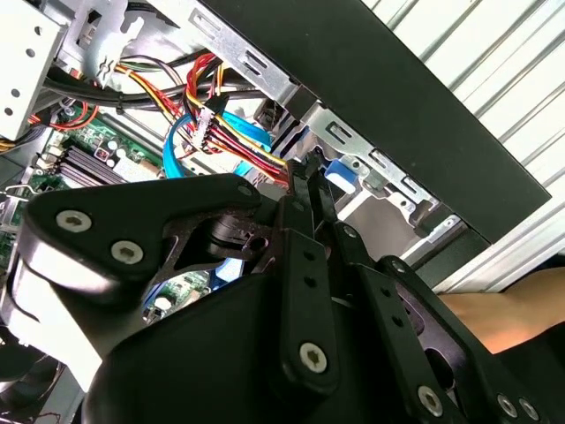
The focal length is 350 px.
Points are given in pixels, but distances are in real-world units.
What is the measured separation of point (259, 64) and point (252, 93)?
103mm

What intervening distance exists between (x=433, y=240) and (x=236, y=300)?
146 mm

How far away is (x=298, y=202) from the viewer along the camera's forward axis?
4.92 inches

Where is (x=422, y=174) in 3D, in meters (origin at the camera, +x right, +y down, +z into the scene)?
(0.066, -0.017, 0.163)

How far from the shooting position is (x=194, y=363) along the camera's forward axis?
0.061 m

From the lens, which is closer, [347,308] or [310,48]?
[347,308]

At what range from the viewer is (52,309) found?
6.8 centimetres

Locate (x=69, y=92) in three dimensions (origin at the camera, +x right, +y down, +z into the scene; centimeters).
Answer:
(-13.9, -7.8, 22.7)

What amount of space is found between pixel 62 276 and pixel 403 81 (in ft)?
0.443

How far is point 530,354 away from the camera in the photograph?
1.465 ft

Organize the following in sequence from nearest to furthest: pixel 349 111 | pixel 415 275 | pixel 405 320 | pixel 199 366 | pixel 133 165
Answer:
1. pixel 199 366
2. pixel 405 320
3. pixel 415 275
4. pixel 349 111
5. pixel 133 165

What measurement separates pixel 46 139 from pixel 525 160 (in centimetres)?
46.7

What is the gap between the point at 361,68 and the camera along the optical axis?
13.8 centimetres

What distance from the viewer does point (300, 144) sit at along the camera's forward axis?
20.4cm

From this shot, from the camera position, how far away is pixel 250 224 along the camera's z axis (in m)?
0.110

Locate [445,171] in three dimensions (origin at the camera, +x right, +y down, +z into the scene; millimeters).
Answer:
(77, -18, 163)

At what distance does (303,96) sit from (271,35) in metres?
0.027

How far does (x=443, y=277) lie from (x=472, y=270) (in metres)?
0.274

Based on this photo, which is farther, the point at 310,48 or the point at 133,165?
the point at 133,165

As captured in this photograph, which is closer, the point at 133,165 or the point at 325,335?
the point at 325,335

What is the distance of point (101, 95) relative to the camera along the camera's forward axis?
0.815 feet

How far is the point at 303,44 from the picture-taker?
0.133 meters

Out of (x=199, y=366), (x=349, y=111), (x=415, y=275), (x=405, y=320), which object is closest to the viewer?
(x=199, y=366)
